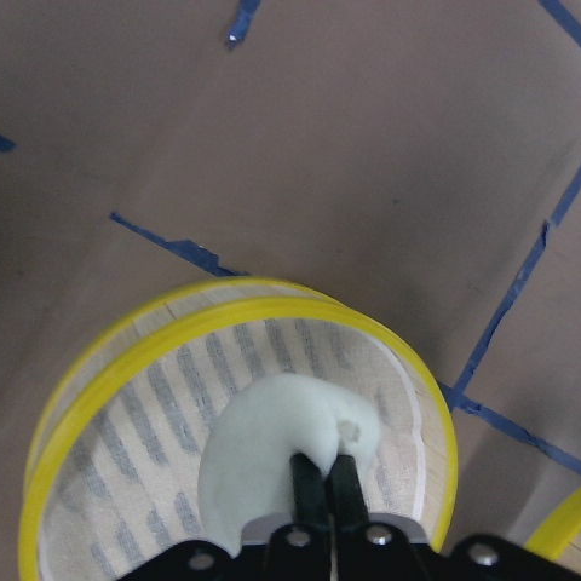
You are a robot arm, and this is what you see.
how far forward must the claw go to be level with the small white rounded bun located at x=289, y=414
Around 1.6 cm to go.
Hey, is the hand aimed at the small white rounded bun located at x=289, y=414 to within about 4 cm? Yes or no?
yes
